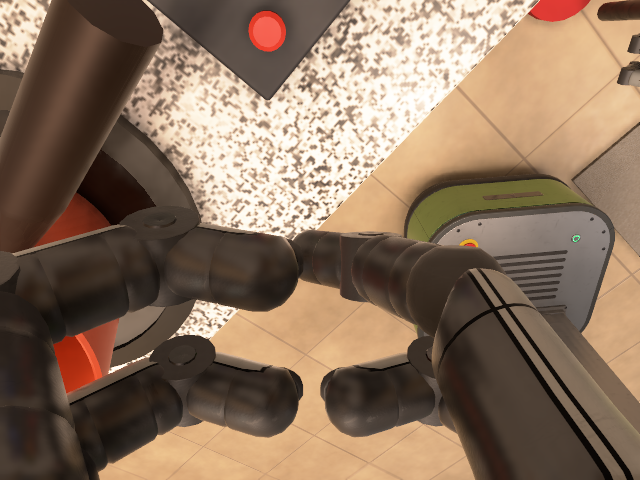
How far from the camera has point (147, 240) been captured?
0.086 m

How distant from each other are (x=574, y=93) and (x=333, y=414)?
4.148 feet

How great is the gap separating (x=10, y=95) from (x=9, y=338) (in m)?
0.193

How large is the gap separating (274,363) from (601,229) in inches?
40.74

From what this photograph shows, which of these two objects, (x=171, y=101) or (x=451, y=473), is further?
(x=451, y=473)

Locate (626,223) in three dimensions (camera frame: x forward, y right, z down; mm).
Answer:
(1310, 899, -48)

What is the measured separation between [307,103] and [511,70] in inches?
40.52

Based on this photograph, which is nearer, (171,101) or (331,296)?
(171,101)

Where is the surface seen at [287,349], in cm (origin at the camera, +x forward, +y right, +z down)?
(148.3, -10.8, 36.3)

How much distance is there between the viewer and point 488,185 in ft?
3.662

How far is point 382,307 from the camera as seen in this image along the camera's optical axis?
10.1 centimetres

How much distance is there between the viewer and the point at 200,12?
193 millimetres

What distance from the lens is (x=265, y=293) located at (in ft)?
0.276

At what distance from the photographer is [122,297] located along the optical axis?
83 millimetres

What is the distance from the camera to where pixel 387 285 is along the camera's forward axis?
0.094 metres

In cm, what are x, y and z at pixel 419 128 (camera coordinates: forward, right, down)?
(113.6, 25.3, -28.3)

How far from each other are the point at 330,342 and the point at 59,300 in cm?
144.5

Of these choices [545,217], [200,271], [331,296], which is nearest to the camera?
[200,271]

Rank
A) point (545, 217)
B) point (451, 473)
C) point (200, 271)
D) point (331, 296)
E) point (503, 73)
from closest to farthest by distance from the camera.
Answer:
point (200, 271), point (545, 217), point (503, 73), point (331, 296), point (451, 473)

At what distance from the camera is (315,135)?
0.779 feet

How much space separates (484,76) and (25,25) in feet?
3.512

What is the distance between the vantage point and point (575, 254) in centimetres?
106.0
